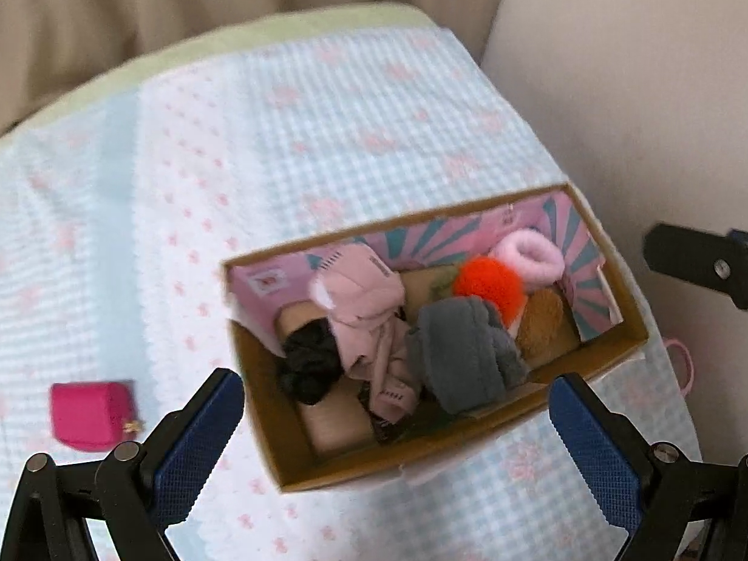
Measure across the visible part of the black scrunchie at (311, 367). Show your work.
Actual size ~ 5.9 cm
Edges: (299, 328), (317, 402)
Size in pixels = sqrt((317 - 299)**2 + (402 - 328)**2) = 76 px
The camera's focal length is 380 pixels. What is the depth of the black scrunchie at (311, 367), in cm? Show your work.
Depth = focal length * actual size / size in pixels = 380 * 5.9 / 76 = 29.5 cm
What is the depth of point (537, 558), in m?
0.239
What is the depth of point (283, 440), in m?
0.238
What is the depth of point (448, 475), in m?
0.283
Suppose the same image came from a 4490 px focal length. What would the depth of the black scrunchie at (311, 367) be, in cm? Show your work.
Depth = focal length * actual size / size in pixels = 4490 * 5.9 / 76 = 348.6 cm
